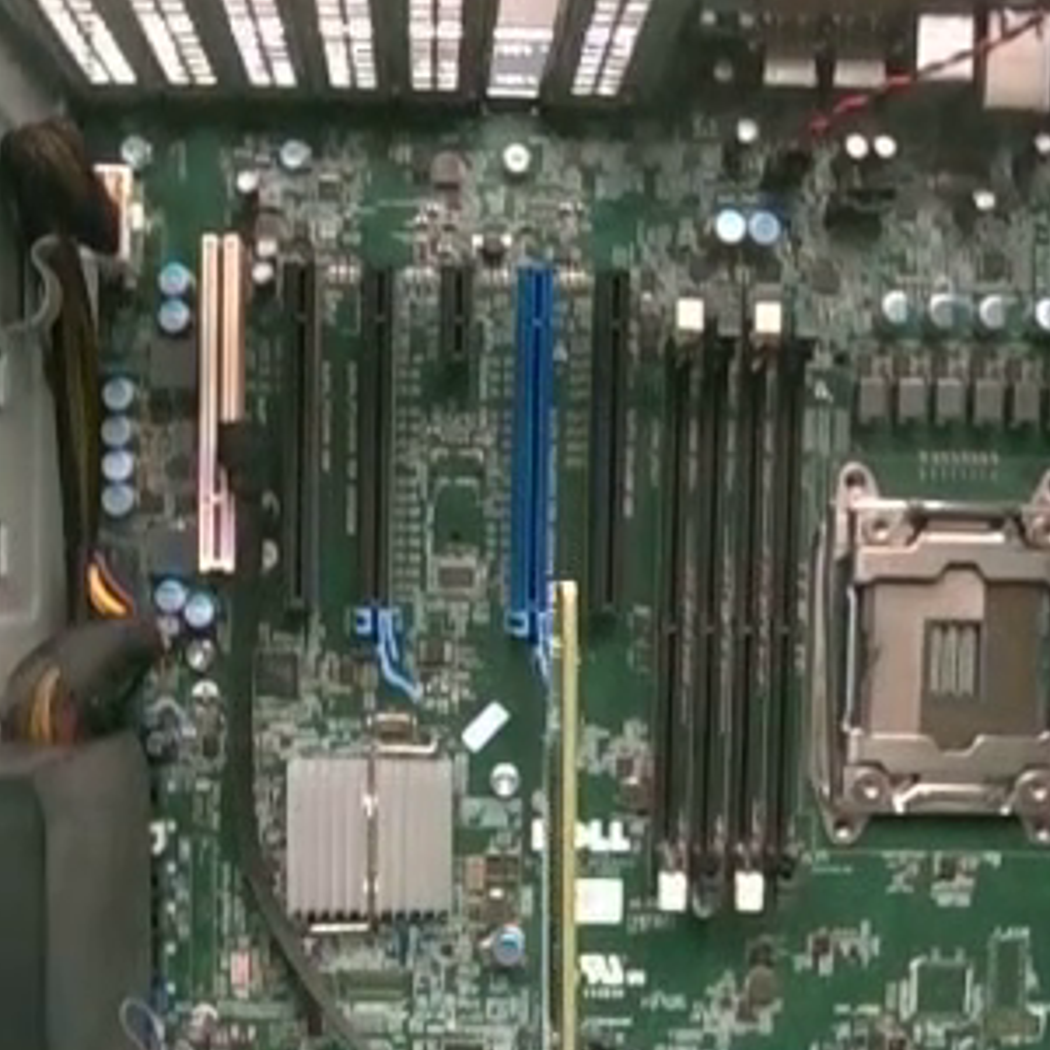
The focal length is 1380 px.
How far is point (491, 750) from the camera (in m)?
0.375
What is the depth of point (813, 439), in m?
0.371
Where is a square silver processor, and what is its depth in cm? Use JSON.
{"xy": [953, 607], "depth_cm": 37.3}
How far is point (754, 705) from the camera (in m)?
0.373
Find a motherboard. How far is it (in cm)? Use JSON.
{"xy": [855, 407], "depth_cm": 36.8}
